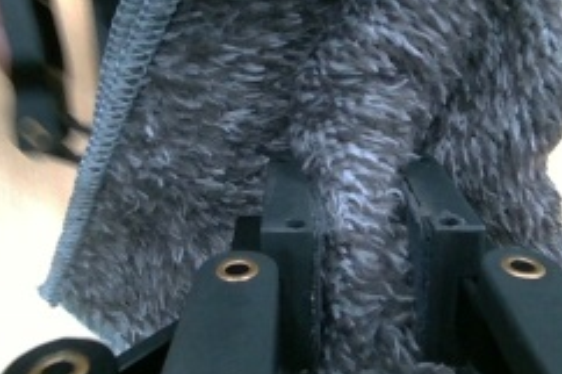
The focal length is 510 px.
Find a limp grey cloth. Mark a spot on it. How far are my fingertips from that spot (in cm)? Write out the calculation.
Where the fingertips would meet: at (345, 180), depth ≈ 11.2 cm
Limp grey cloth: at (342, 36), depth ≈ 8.8 cm
Forward = object depth − fingertip depth = 8.8 − 11.2 = -2.4 cm
Right of the fingertips ≈ -0.2 cm
Down from the fingertips ≈ -2.7 cm
Distance = √(forward² + right² + down²) = √((-2.4)² + (-0.2)² + (-2.7)²) = 3.6 cm
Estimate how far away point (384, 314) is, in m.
0.082
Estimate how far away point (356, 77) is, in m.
0.088
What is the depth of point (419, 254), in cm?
7.8
